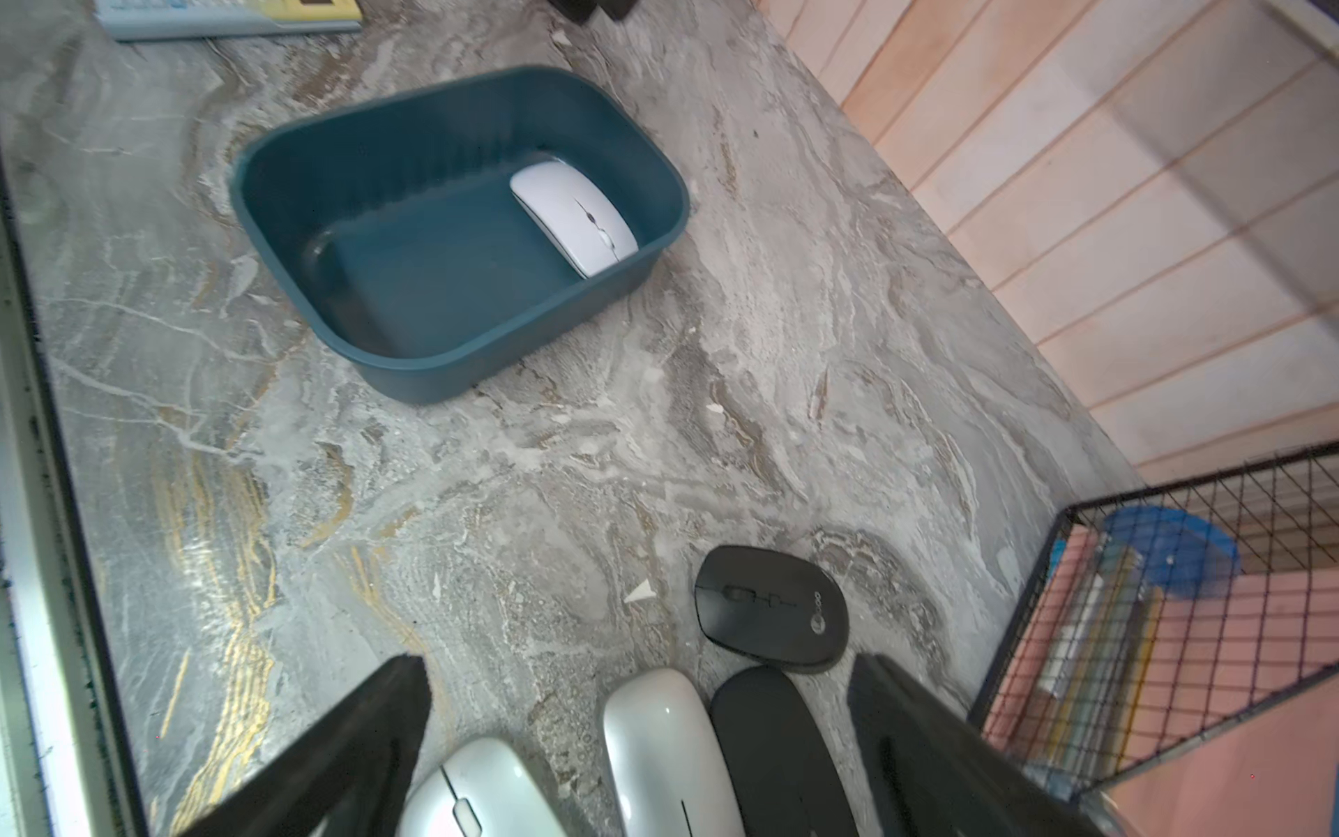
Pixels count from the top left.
Prompt: From end to end, how long is the black mouse @ [769, 600]?
A: 33.0 centimetres B: 9.1 centimetres C: 17.3 centimetres D: 4.8 centimetres
Response: B

Prompt: Work out whether the dark teal storage box or the white mouse @ [671, 780] is the more distant one.
A: the dark teal storage box B: the white mouse
Response: A

Prompt: Give me the range from the camera to the black mouse @ [769, 600].
A: 26.4 centimetres B: 14.6 centimetres
Response: A

